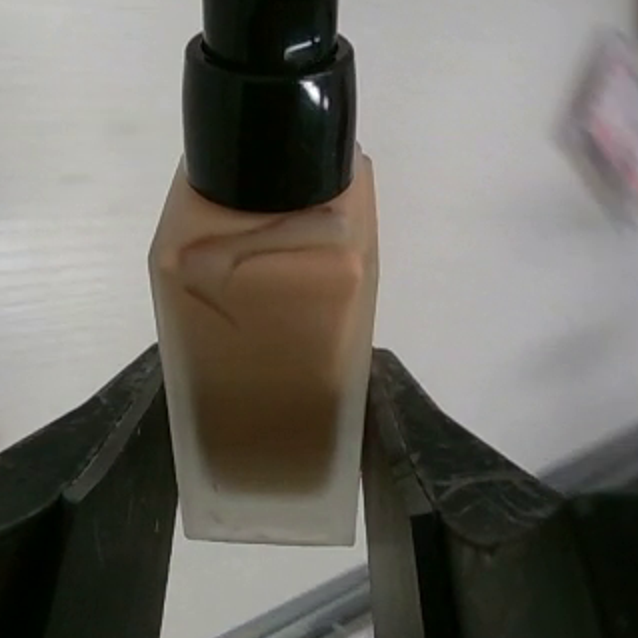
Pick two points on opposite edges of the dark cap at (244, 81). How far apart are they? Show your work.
Physical size ≈ 2.2 cm
Edge pixels: (183, 81), (355, 81)
Size in pixels = 355 - 183 = 172 px
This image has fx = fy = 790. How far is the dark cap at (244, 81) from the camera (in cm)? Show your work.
Distance = focal length × physical size / size in pixels = 790 × 2.2 / 172 = 10.1 cm
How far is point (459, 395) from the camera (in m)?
0.407
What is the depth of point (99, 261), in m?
0.250
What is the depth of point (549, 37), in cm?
40.1
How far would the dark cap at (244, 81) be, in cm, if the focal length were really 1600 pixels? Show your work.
Distance = focal length × physical size / size in pixels = 1600 × 2.2 / 172 = 20.5 cm
